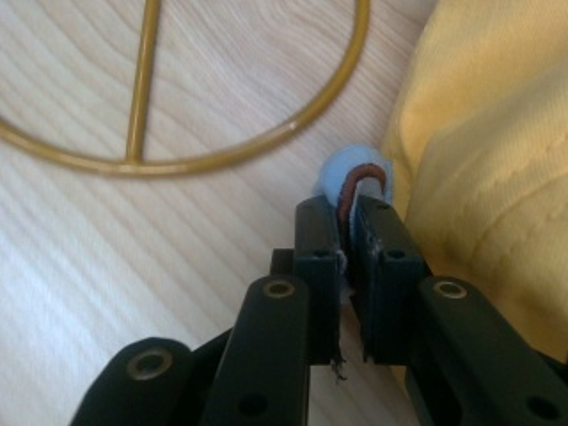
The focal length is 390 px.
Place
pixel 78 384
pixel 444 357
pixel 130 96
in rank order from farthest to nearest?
pixel 130 96, pixel 78 384, pixel 444 357

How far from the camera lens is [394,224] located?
8.7 centimetres

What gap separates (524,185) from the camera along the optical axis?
88 millimetres

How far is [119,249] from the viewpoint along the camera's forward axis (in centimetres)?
12.0

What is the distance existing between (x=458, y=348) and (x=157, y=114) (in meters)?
0.12

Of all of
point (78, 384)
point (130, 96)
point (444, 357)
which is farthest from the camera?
point (130, 96)

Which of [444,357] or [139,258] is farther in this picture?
[139,258]

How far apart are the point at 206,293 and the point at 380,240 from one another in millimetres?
60

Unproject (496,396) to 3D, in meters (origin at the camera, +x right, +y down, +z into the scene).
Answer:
(0.027, 0.023, 0.047)

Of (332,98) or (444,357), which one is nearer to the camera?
(444,357)

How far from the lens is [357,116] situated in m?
0.14

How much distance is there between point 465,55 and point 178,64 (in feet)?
0.31

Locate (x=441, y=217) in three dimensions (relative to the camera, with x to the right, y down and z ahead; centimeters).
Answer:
(3.9, 0.1, 9.5)

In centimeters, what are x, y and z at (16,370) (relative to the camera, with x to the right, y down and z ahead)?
(-7.3, 4.3, 10.9)

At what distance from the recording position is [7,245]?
118 mm

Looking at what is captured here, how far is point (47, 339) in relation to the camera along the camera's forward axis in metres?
0.11

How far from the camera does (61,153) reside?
123 mm

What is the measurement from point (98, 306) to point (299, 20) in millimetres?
122

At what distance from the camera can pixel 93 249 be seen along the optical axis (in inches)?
4.69

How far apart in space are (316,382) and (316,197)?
54 mm

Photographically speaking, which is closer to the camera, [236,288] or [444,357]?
[444,357]

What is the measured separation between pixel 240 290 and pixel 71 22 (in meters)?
0.11

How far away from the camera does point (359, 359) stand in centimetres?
11.6
